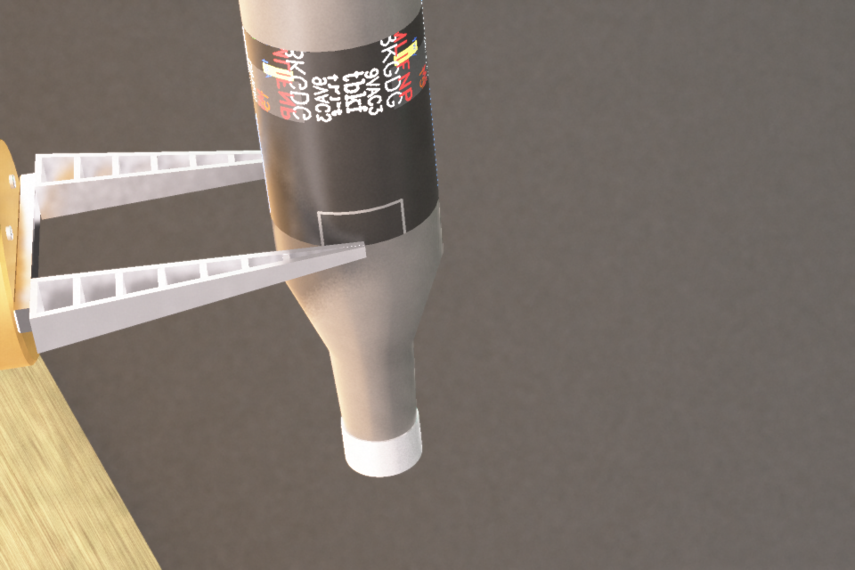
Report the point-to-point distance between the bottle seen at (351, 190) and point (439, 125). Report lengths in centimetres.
~117 cm
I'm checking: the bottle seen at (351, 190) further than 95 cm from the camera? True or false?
false
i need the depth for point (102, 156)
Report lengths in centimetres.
~70 cm
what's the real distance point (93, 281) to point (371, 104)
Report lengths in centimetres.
~11 cm
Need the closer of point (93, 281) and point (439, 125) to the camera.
point (93, 281)
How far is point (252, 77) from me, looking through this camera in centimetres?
~63 cm
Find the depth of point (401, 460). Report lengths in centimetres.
~72 cm
